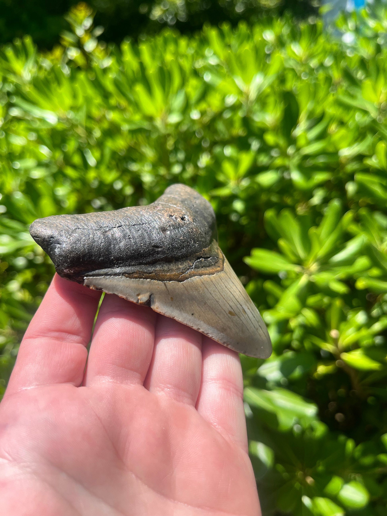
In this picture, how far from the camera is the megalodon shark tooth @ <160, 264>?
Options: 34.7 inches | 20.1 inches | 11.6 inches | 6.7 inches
6.7 inches
